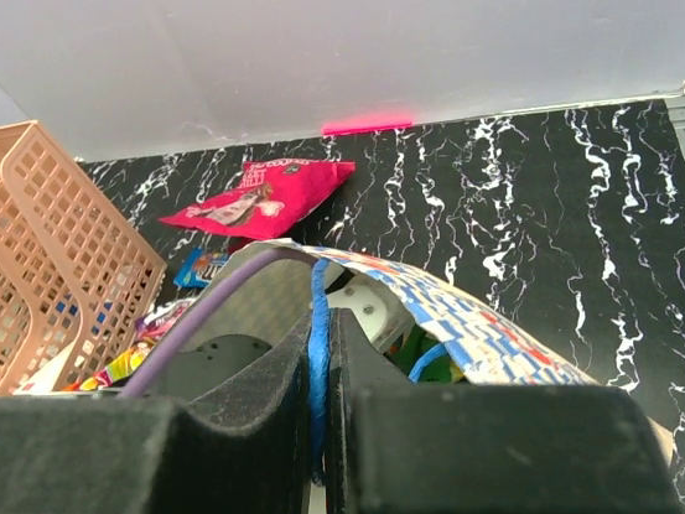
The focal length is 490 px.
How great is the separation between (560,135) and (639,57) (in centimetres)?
15.1

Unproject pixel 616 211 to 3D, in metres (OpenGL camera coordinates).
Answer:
(0.334, 0.056, -0.585)

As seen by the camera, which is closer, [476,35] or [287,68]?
[476,35]

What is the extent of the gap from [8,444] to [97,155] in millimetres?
1131

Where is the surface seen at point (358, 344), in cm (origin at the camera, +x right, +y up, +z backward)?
(0.4, -2.0, -11.0)

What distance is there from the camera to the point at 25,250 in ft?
1.999

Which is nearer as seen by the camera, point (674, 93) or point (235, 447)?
point (235, 447)

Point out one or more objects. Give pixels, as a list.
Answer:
- blue cord (318, 285)

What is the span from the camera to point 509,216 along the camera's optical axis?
62.8cm

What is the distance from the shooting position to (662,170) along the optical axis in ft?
1.982

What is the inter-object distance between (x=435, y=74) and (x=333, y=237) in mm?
303

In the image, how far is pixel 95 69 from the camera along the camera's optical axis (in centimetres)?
86.3

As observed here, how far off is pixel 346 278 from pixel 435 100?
567mm

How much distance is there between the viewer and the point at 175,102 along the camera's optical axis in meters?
0.885

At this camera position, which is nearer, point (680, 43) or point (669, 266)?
point (669, 266)

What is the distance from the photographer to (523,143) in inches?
27.67

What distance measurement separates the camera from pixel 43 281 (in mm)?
630

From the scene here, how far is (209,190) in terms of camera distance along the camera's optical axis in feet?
2.760
